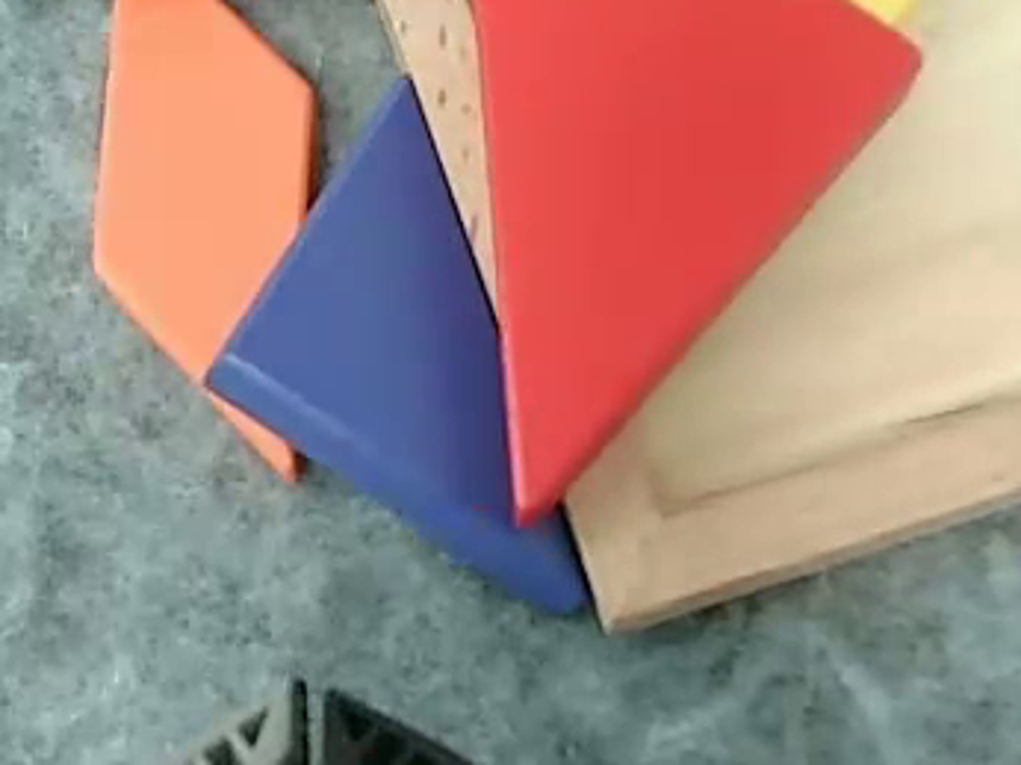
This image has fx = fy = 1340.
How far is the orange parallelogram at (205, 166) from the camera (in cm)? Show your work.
Actual span ≈ 4.4 cm
Edge pixels: (189, 372), (219, 1)
Span in pixels = √((219 − 189)² + (372 − 1)²) = 372 px
Depth = focal length × actual span ÷ span in pixels = 1340 × 4.4 ÷ 372 = 15.8 cm
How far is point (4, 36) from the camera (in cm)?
15.5
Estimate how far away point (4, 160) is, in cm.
15.1
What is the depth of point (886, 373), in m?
0.138
